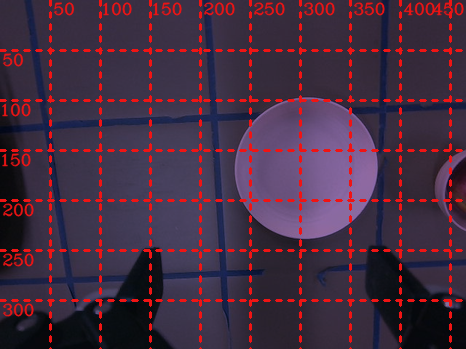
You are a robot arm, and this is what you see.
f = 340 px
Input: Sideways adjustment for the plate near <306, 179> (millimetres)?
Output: 77 millimetres right, approximately.
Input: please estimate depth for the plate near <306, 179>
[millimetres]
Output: Close to 486 millimetres.
